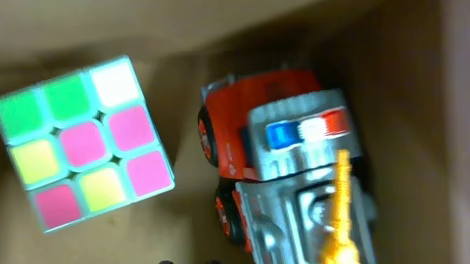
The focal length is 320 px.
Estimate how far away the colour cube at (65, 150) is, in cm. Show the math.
True size: about 5.9 cm
Edges: (16, 169), (150, 118)
Apparent size = sqrt((150 - 16)^2 + (169 - 118)^2) = 143 px
Depth = focal length * true size / apparent size = 320 * 5.9 / 143 = 13.2 cm
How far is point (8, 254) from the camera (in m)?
0.185
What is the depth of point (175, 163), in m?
0.189
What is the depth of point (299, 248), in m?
0.125
